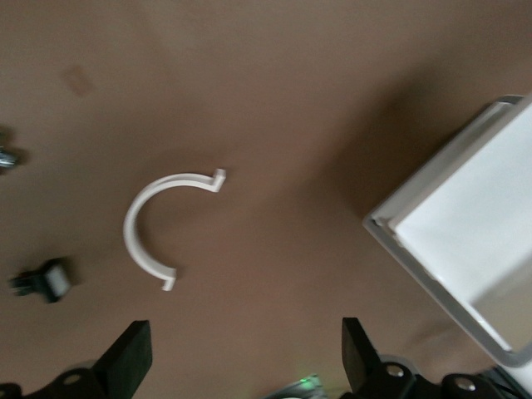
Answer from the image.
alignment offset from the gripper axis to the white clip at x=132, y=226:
174 mm left, 7 mm up
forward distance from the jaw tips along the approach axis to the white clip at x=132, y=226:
272 mm
